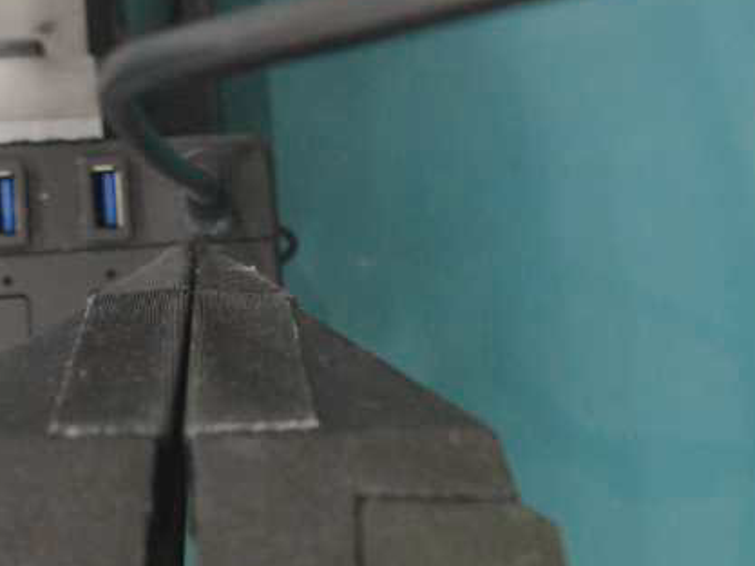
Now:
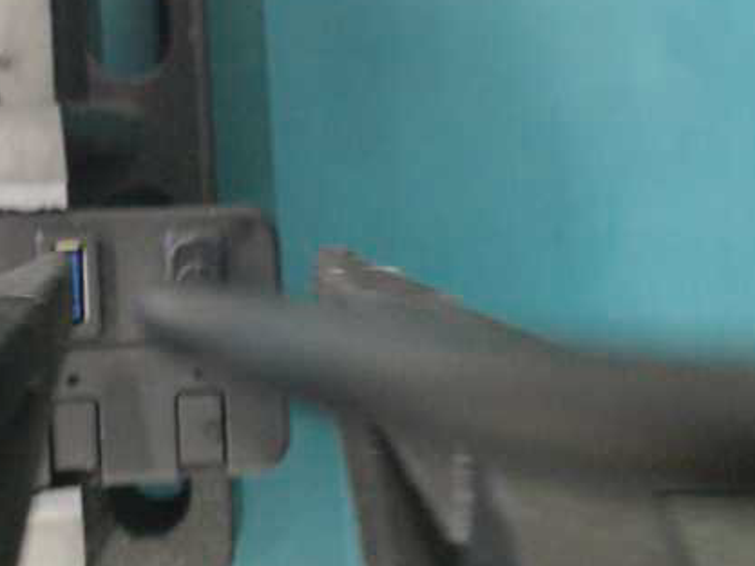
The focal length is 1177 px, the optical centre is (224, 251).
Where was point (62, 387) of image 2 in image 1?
[102, 279]
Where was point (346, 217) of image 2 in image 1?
[334, 155]
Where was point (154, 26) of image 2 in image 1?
out of view
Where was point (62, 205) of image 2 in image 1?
[98, 135]
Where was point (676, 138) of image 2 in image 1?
[614, 82]
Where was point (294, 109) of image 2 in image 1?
[287, 65]
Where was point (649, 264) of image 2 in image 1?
[593, 190]
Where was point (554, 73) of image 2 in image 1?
[508, 29]
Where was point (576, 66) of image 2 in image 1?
[527, 23]
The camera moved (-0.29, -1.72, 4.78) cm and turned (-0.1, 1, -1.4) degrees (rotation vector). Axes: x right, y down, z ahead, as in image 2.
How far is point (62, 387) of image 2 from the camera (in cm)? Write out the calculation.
Same point in image 1: (102, 279)
Lens distortion: small
With the camera's turn undone = (102, 279) rotated by (0.1, -1, 1.4) degrees = (81, 274)
Disparity in y = 274 - 387 = -113 px
Pixels from centre = 274 - 251 = 23 px
Depth = (focal length * move down - pixels from centre * move ahead) / disparity = (1177 * (-1.72) - 23 * 4.78) / (-113) = (-2024.44 - 109.94) / (-113) = -2134.38 / (-113) = 18.9 cm
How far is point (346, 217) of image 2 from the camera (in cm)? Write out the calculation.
Same point in image 1: (334, 155)
Lens distortion: small
With the camera's turn undone = (334, 155) rotated by (0.1, -1, 1.4) degrees = (316, 156)
Disparity in y = 156 - 217 = -61 px
Pixels from centre = 156 - 251 = -95 px
Depth = (focal length * move down - pixels from centre * move ahead) / disparity = (1177 * (-1.72) - (-95) * 4.78) / (-61) = (-2024.44 - (-454.1)) / (-61) = -1570.34 / (-61) = 25.7 cm
